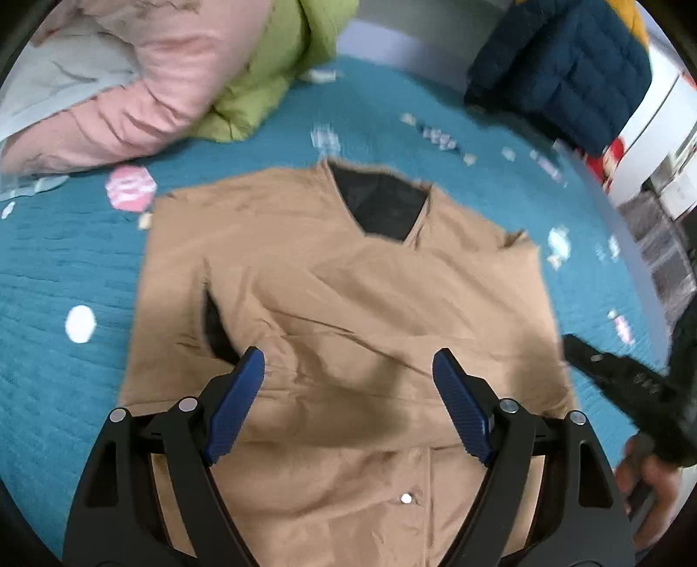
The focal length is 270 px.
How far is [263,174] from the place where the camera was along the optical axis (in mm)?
261

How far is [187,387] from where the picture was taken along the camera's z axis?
0.150m

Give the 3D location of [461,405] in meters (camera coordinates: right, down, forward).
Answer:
(0.040, 0.043, 0.081)

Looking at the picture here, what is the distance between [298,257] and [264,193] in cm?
8.7

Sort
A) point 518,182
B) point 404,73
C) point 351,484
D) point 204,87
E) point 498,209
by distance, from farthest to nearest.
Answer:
point 404,73
point 518,182
point 498,209
point 204,87
point 351,484

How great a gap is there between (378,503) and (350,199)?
10.82 inches

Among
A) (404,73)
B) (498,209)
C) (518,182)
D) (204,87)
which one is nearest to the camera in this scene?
(204,87)

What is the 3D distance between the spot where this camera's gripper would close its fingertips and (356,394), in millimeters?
57

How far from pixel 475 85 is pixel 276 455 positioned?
821mm

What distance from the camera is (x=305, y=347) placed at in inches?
7.01

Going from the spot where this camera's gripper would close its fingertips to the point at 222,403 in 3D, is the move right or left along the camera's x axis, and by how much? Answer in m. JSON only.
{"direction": "left", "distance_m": 0.039}

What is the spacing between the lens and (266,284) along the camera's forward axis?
18.9cm

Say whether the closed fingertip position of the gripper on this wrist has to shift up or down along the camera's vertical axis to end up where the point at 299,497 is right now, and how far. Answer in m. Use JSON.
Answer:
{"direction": "down", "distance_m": 0.112}

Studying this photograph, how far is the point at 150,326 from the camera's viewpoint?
16.1 cm

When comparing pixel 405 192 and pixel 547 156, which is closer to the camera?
pixel 405 192

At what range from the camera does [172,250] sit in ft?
0.619

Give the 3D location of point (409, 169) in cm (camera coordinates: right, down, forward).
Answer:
(8.9, -16.2, 35.7)

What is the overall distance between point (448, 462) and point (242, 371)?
0.191 meters

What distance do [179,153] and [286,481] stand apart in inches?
14.62

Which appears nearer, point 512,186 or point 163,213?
point 163,213

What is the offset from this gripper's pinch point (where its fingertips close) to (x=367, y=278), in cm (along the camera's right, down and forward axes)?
(1.6, -3.7, 7.6)

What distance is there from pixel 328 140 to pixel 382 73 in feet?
1.634

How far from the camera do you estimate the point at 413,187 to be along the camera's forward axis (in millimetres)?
302

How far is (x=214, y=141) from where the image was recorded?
0.965 ft

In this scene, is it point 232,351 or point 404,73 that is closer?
point 232,351

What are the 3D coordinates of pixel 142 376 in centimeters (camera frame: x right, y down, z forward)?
(-14.8, 6.9, 14.3)

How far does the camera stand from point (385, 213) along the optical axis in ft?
0.892
